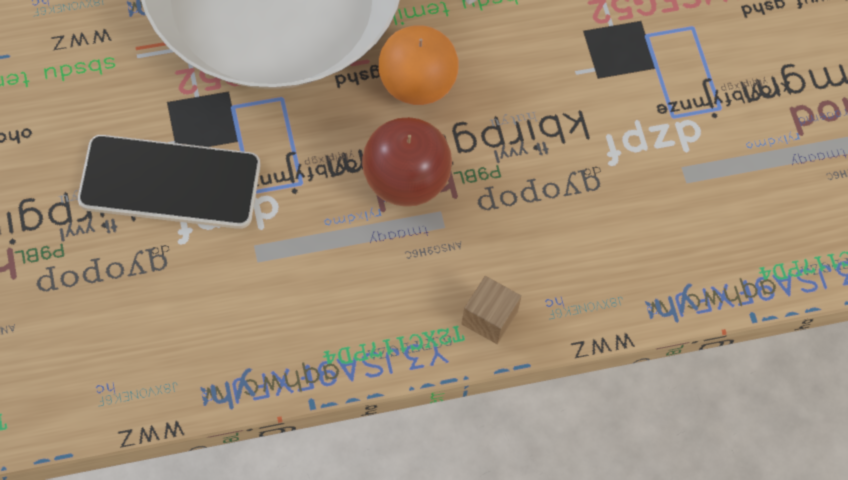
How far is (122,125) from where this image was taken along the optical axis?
1697mm

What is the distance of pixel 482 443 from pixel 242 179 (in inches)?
36.29

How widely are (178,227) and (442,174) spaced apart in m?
0.235

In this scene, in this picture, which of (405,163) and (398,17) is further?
(398,17)

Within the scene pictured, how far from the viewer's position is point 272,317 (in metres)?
1.623

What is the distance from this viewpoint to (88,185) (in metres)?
1.660

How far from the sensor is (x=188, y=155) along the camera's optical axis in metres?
1.678

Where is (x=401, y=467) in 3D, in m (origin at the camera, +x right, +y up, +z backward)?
(-0.029, -0.297, -2.481)

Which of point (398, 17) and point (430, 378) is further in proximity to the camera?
point (398, 17)

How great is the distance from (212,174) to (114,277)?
0.126 meters

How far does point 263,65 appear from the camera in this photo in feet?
5.665

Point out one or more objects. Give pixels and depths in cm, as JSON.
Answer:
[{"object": "block", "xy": [491, 309], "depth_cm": 159.8}]

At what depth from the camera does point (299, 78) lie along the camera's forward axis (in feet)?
5.651

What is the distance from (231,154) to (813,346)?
1.166 meters

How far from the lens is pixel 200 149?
1681 mm

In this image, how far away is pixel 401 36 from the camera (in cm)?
168.1

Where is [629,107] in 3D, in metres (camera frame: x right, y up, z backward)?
(0.187, 0.121, -1.731)
